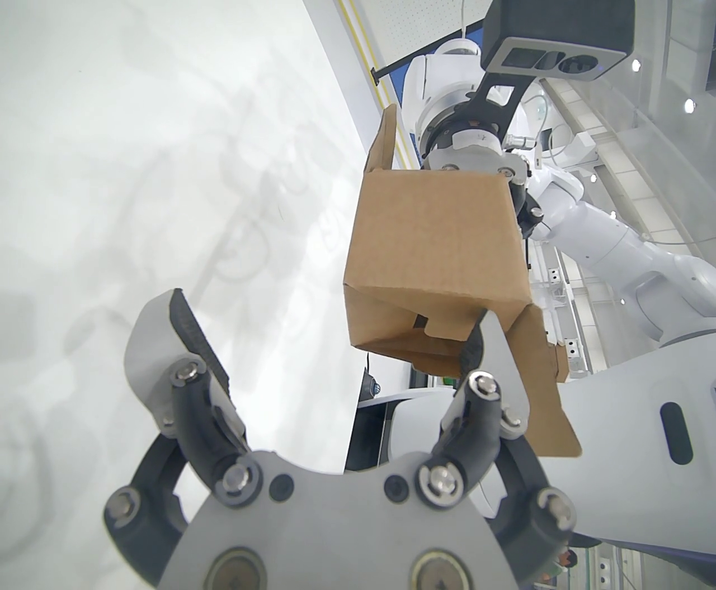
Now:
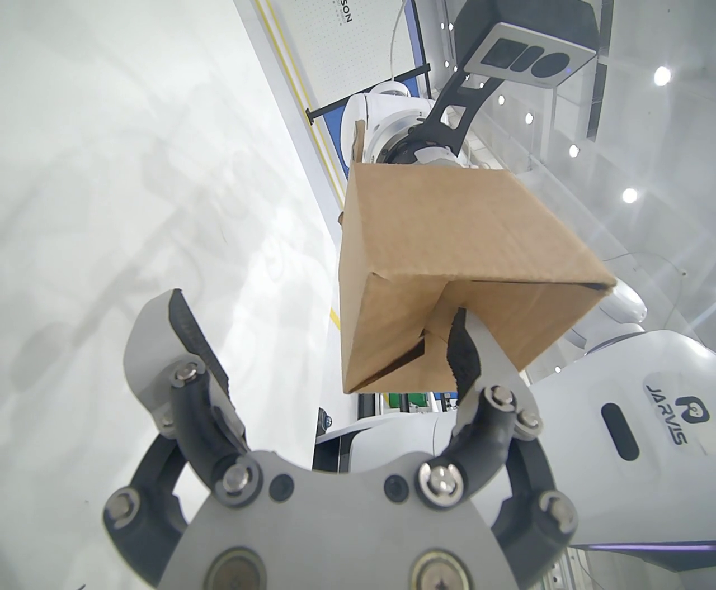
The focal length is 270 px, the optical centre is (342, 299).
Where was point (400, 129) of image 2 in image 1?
[449, 104]
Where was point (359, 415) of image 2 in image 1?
[410, 384]
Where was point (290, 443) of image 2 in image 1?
[335, 399]
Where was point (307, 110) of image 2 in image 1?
[373, 70]
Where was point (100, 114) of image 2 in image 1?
[178, 109]
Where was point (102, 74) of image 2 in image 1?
[177, 70]
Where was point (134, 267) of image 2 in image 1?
[210, 242]
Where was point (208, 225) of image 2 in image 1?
[269, 202]
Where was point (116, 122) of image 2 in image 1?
[191, 115]
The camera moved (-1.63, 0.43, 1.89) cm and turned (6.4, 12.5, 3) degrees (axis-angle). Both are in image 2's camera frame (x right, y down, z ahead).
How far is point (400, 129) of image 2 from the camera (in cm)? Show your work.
Match in image 1: (449, 104)
Lens distortion: too large to triangulate
Estimated depth ~ 21.8 cm
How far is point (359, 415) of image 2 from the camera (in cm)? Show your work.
Match in image 1: (410, 384)
Lens distortion: small
With the camera's turn undone = (410, 384) rotated by (-6.4, -12.5, -3) degrees = (356, 413)
Shift in x = 356 - 359 = -3 px, too small to triangulate
Estimated depth ~ 230.8 cm
